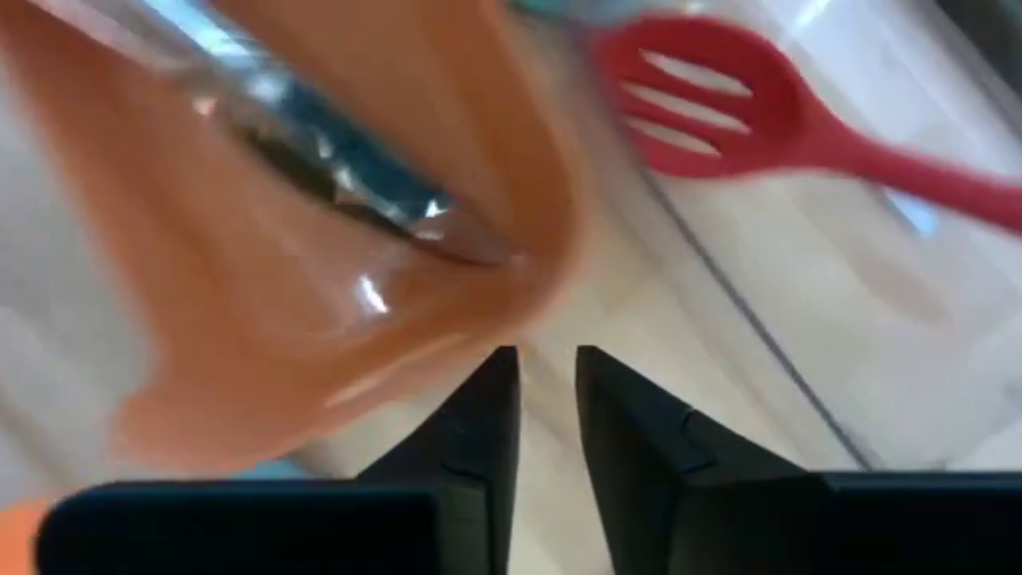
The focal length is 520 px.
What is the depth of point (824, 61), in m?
0.21
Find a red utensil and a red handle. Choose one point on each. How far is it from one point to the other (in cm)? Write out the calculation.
Red utensil: pixel (792, 134), depth ≈ 17.0 cm
Red handle: pixel (952, 186), depth ≈ 15.8 cm
Difference in the image plane ≈ 4.7 cm
Depth difference = 17.0 - 15.8 = 1.2 cm
Straight-line distance = √(difference in the image plane² + depth difference²) = √(4.7² + 1.2²) = 4.9 cm
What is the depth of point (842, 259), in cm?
21.4
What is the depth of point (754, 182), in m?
0.21
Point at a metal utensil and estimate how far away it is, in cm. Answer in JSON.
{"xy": [171, 34], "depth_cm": 17.0}
